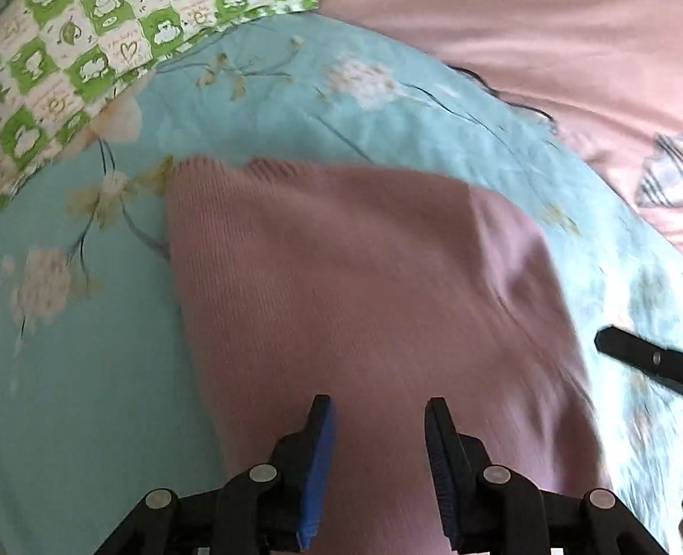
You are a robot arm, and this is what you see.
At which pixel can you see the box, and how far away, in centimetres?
I can't tell, because I don't see any box.
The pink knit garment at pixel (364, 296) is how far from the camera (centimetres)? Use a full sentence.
The pink knit garment at pixel (364, 296) has a depth from the camera of 17 cm.
